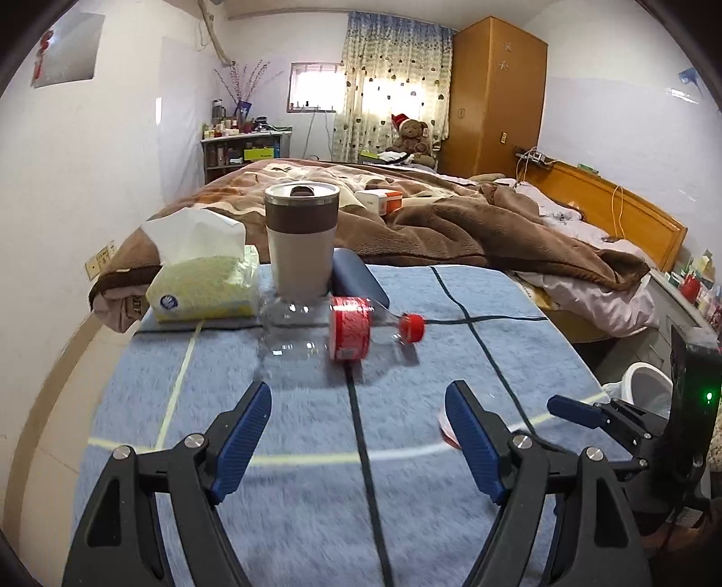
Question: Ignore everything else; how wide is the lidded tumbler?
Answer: 7.5 cm.

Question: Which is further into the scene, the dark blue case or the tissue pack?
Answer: The dark blue case.

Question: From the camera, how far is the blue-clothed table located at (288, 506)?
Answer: 15.2 cm.

